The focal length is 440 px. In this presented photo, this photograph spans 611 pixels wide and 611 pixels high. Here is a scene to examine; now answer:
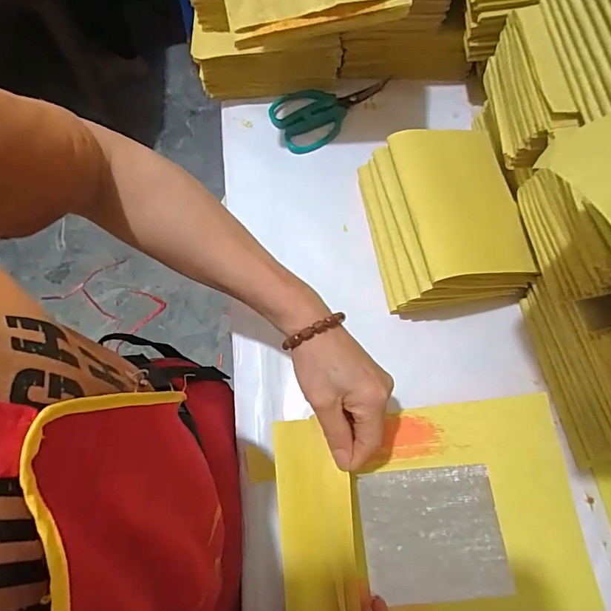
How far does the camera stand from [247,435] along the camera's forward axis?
407 mm

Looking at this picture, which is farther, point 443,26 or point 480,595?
point 443,26

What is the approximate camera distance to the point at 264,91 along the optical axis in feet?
1.825

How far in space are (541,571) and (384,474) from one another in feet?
0.421

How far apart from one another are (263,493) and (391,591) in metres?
0.127

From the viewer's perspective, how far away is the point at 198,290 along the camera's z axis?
1.457 m

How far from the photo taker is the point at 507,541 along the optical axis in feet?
1.097

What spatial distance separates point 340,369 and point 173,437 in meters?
0.115

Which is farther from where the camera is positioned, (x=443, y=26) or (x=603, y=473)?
(x=443, y=26)

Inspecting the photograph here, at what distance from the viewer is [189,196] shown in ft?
1.008

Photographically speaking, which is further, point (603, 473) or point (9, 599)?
point (603, 473)

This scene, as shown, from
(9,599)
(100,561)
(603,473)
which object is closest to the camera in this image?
(9,599)

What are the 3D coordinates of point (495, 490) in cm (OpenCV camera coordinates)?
(14.9, 14.5, 34.8)

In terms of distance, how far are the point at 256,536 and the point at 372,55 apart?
0.533m

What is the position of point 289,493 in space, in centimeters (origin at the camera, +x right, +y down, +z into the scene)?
(-1.3, 14.6, 34.2)

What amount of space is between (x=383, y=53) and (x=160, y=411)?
1.608ft

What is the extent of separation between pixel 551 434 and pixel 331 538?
0.632 feet

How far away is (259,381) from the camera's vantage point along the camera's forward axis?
1.402 ft

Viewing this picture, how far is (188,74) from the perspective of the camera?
69.07 inches

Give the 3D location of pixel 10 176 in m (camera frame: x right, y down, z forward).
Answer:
(-0.150, -0.066, 0.225)

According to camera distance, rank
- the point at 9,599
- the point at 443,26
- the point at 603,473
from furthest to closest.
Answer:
the point at 443,26, the point at 603,473, the point at 9,599

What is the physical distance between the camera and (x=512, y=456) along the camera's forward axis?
1.162 feet

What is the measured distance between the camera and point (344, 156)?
20.47 inches
